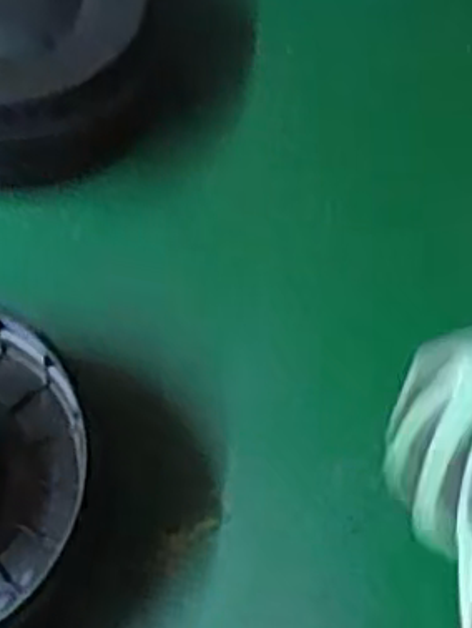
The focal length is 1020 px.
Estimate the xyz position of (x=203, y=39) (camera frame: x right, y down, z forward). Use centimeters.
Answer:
(-1.5, -13.0, 51.4)

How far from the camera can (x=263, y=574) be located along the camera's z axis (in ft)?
1.334

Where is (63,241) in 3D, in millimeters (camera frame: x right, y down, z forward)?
(-77, -31, 476)

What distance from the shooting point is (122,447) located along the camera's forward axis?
1.420 ft

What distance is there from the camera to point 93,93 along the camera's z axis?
44.8cm

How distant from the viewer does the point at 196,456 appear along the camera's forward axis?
1.403 ft

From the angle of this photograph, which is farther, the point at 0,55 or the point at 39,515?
the point at 0,55

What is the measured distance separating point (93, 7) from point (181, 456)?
19.3 cm

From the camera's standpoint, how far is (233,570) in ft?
1.339

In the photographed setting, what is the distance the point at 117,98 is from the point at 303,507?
19.2 cm

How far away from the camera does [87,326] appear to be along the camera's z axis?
1.486 ft

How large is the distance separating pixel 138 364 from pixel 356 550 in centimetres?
12.4

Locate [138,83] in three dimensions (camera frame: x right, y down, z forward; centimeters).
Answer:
(-4.1, -9.8, 46.5)

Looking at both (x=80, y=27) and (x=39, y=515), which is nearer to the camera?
(x=39, y=515)

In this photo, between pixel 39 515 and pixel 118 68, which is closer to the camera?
pixel 39 515

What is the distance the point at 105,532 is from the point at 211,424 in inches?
2.49

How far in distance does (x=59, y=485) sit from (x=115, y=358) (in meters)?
0.069

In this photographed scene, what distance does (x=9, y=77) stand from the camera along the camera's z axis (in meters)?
0.444

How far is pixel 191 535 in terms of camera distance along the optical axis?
415mm

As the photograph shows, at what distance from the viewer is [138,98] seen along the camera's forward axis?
1.541 feet

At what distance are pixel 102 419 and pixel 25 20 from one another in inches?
6.76
